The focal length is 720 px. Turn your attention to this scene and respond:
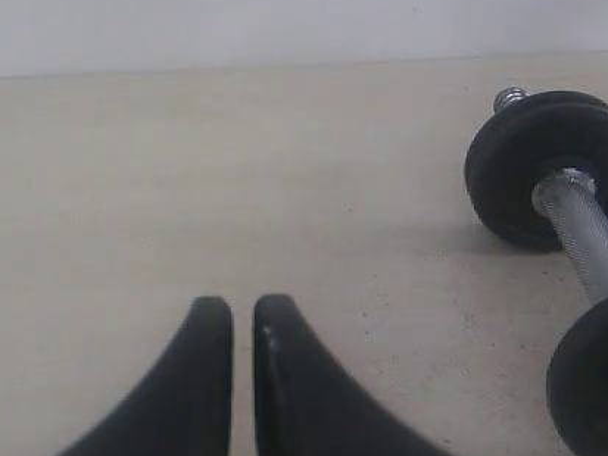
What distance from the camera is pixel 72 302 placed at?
38.1 cm

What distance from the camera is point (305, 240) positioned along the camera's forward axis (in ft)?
1.398

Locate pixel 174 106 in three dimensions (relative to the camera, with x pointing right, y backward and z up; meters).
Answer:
(-0.102, -0.560, 0.096)

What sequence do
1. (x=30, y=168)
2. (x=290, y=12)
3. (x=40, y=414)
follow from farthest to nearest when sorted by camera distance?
(x=290, y=12) → (x=30, y=168) → (x=40, y=414)

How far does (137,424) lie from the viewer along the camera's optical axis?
0.264 feet

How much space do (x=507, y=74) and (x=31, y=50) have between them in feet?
1.290

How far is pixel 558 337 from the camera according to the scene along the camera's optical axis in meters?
0.365

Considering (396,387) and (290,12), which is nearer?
(396,387)

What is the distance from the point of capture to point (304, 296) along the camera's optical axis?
15.27 inches

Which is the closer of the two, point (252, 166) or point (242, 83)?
point (252, 166)

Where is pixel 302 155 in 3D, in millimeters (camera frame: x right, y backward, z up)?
(-1, -502, 51)

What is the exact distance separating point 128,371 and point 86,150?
0.215m

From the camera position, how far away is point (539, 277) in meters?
0.398

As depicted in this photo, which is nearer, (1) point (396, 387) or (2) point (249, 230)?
(1) point (396, 387)

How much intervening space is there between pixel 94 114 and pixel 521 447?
0.386 meters

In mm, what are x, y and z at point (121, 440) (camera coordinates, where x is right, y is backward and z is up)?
(-19, -77, -22)

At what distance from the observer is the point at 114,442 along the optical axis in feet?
0.250

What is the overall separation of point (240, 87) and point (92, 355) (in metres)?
0.299

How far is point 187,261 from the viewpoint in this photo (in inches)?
16.08

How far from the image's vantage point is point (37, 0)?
0.557 metres

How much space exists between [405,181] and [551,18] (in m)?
0.244

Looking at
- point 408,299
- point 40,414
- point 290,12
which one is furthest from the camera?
point 290,12

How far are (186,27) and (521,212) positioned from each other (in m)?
0.332
